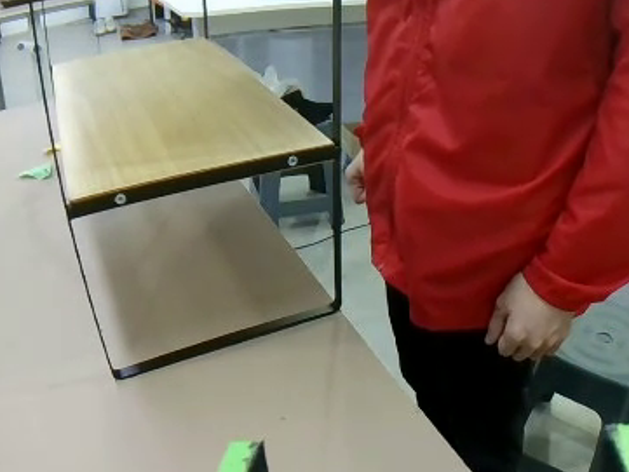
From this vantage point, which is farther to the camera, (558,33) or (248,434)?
(558,33)

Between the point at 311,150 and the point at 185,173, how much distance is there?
0.096 metres

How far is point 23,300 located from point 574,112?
1.852 ft

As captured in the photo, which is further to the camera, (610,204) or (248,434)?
(610,204)

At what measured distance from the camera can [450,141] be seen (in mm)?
605

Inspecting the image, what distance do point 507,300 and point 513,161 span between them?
0.151 meters

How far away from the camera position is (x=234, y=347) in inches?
20.70

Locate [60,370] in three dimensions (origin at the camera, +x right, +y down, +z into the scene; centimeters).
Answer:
(-22.1, 11.1, 50.3)

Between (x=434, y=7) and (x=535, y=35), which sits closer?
(x=535, y=35)

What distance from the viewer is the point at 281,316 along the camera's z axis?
563 mm

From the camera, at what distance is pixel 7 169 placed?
2.783ft

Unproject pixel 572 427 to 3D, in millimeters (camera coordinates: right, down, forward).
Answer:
(639, 482, 1428)

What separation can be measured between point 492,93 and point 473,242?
0.159m

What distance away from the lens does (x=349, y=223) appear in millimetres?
2445

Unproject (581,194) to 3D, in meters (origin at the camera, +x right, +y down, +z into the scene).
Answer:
(0.243, -0.041, 0.539)

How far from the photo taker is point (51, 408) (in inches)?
18.30

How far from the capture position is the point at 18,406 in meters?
0.465

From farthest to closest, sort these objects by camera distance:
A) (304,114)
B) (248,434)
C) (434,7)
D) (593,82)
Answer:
(304,114), (434,7), (593,82), (248,434)

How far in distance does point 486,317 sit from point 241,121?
13.93 inches

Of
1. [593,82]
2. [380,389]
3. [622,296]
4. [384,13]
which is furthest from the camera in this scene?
[622,296]

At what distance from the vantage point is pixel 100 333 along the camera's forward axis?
506mm

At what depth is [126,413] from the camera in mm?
460

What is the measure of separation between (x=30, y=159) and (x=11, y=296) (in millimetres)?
353
